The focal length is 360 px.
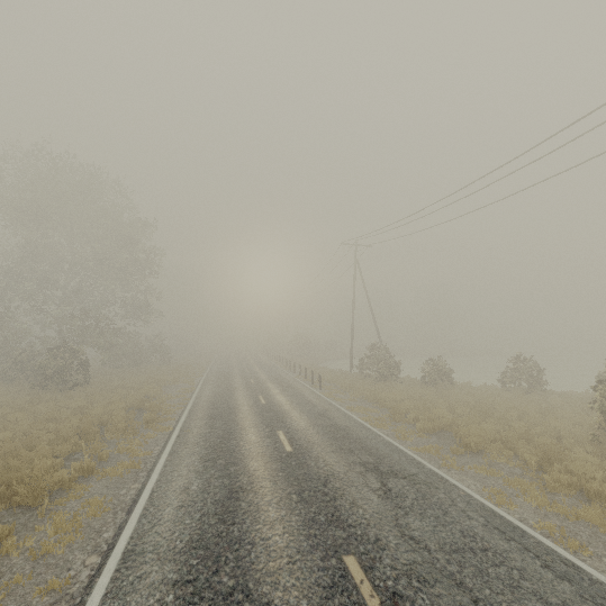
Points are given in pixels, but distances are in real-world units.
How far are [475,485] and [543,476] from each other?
1.68 m

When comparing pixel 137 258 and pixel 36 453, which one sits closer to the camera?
pixel 36 453

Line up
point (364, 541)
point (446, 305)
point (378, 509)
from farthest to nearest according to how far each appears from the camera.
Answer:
point (446, 305) → point (378, 509) → point (364, 541)

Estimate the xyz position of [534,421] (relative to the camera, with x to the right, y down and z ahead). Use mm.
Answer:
(9352, 4778, 14768)

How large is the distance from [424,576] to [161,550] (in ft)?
13.7

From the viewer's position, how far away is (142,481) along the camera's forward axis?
30.5ft

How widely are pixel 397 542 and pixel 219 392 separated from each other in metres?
16.6

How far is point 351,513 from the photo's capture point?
7.21m

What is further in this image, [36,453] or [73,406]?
[73,406]

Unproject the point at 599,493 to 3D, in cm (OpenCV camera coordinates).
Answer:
(676, 434, 840)

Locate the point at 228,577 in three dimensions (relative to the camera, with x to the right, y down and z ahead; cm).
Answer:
(-108, 399, 539)

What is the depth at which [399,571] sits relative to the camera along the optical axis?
549cm

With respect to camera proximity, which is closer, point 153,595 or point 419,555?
point 153,595

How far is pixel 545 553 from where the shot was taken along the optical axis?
20.1 ft

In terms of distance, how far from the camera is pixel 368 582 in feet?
17.2

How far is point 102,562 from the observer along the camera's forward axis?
5980mm

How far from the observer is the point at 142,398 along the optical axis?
19903mm

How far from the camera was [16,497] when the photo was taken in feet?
24.9

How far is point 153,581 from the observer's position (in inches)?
211

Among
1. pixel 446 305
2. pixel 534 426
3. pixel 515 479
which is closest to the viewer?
pixel 515 479

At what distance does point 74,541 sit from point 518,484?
981 centimetres
